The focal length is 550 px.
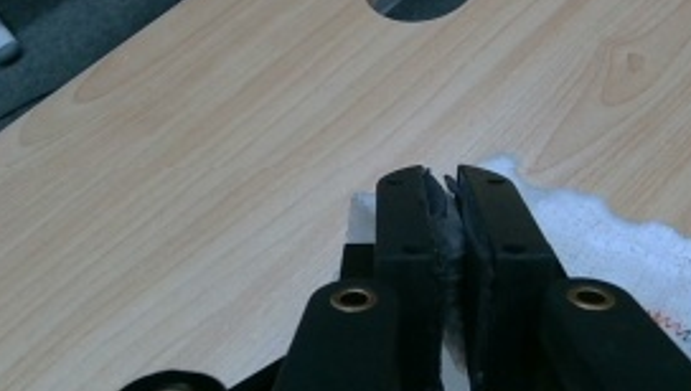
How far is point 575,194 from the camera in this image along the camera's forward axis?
0.178m

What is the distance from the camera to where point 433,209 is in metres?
0.110

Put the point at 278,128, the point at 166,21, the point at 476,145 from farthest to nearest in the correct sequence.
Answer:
the point at 166,21 → the point at 278,128 → the point at 476,145

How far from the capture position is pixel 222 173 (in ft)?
0.703

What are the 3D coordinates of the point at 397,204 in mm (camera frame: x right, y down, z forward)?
(10, 2, 104)

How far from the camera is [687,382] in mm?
57

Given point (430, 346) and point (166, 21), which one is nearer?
point (430, 346)

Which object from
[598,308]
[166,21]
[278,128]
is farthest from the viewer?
[166,21]

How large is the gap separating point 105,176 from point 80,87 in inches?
2.15

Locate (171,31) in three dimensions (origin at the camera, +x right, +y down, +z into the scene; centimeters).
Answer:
(-7.8, -7.4, 26.4)

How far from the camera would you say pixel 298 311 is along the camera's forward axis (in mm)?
178

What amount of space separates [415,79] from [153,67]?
117 mm

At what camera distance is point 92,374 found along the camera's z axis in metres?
0.182

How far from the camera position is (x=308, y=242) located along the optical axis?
0.625ft

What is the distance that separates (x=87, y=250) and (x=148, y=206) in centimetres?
2.6

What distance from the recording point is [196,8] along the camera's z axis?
269mm

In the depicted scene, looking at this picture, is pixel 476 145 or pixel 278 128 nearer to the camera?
pixel 476 145

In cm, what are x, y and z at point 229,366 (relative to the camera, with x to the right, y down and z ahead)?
(-3.5, 5.3, 17.3)

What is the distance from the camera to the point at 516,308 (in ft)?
0.272

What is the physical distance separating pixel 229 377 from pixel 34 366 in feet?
0.224

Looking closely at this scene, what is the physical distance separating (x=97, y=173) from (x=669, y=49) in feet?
0.741

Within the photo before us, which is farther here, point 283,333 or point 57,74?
point 57,74

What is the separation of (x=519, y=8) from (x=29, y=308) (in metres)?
0.218
